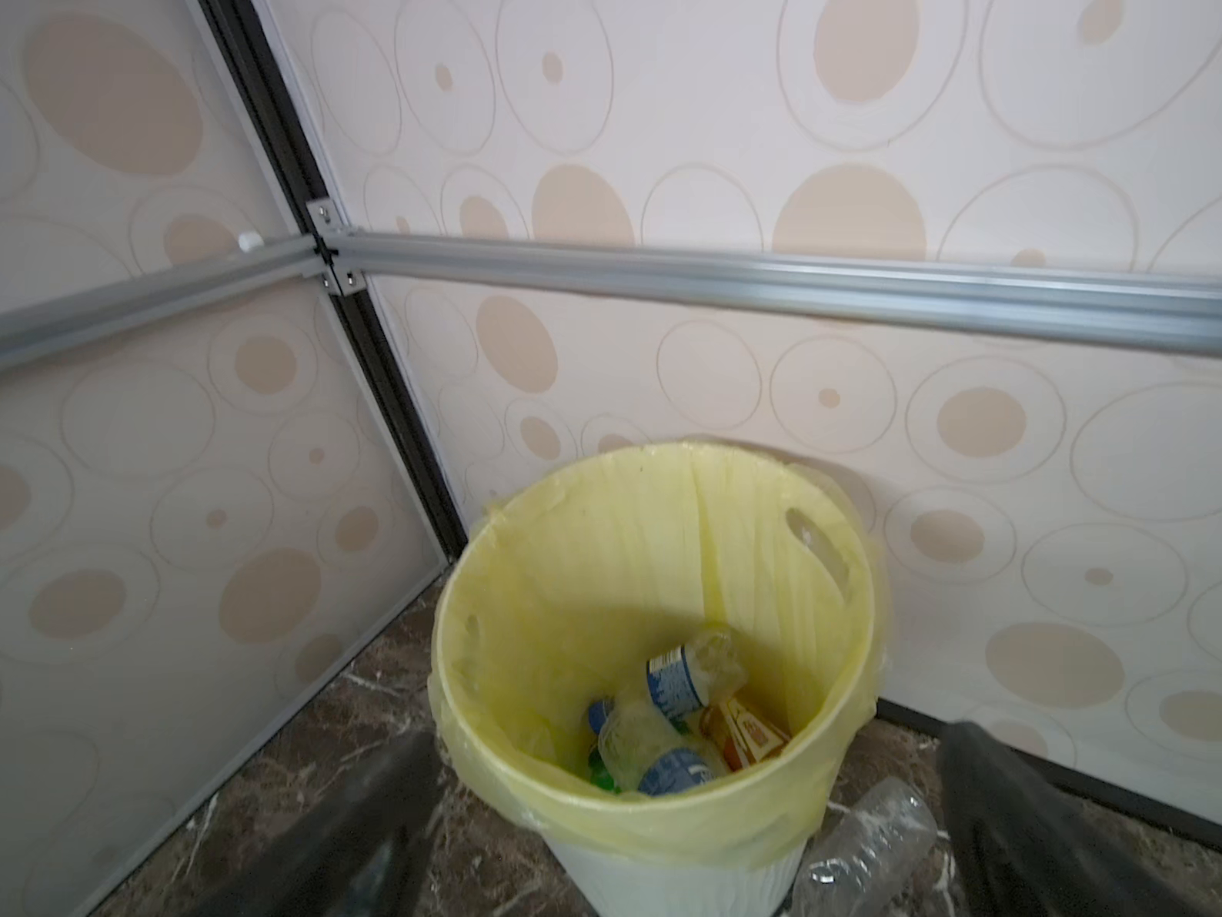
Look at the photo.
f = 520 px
Which side of the image, right or left, is farther from the bottle at x=856, y=871? left
Trimming one side off the image so that the bottle at x=856, y=871 stays in, which side goes, the left or right? left
Measuring distance in pixels from the image's bottom edge, which of the bottle at x=856, y=871 or the blue label at x=671, y=687 is closer? the bottle
